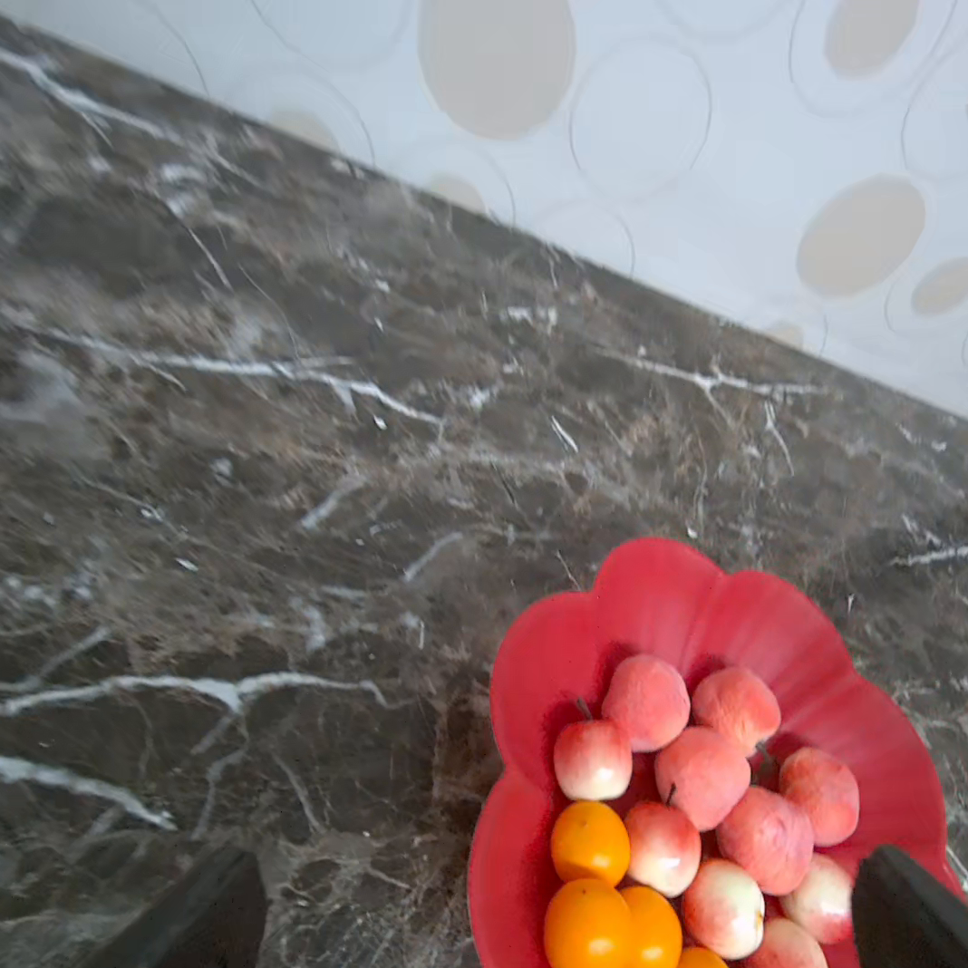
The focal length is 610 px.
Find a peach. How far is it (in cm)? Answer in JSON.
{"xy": [698, 768], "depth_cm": 28.2}
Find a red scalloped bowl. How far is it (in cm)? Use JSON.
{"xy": [667, 605], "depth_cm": 32.9}
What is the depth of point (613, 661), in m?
0.31
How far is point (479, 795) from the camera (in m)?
0.27
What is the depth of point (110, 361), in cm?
28.9
